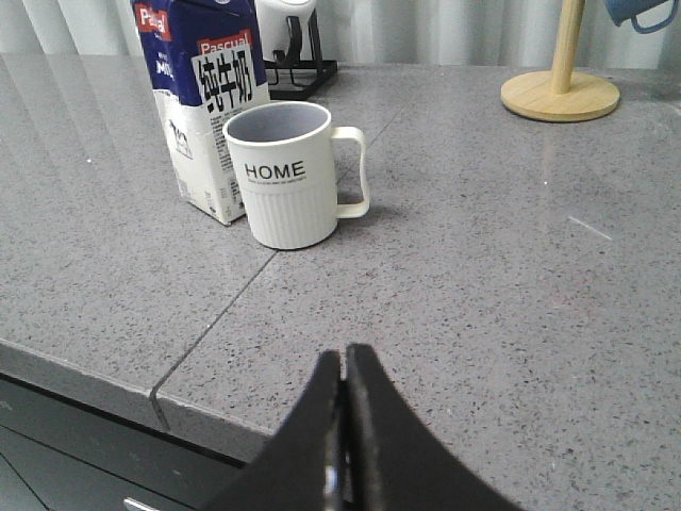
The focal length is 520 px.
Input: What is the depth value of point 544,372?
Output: About 305 mm.
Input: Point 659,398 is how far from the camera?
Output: About 284 mm.
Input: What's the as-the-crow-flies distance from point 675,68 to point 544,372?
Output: About 589 mm.
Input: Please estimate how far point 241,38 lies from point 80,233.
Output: About 233 mm.
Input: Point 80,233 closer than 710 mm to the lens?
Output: Yes.
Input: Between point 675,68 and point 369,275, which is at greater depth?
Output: Point 675,68.
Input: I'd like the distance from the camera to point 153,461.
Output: About 377 mm.
